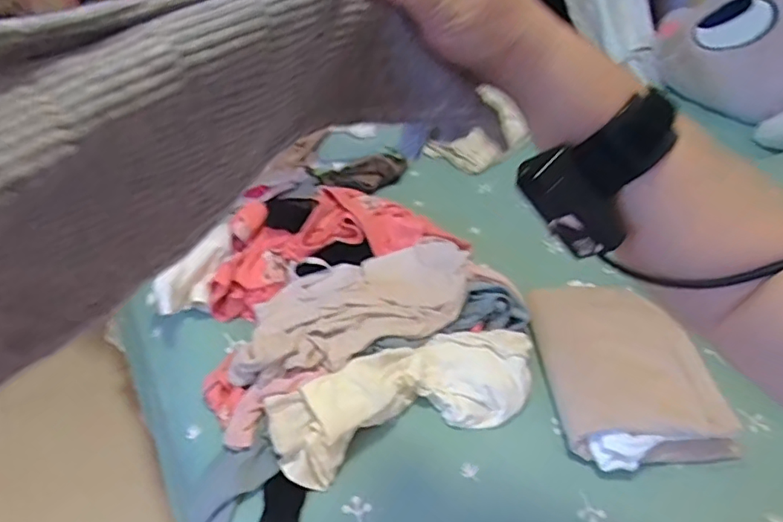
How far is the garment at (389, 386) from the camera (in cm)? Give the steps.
Endpoints: (271, 443), (531, 347)
Physical span ≈ 35.8 cm
Span in the image = √((531 − 271)² + (443 − 347)²) = 277 px
Focal length ≈ 570 px
Distance = focal length × physical span ÷ span in the image = 570 × 35.8 ÷ 277 = 73.7 cm
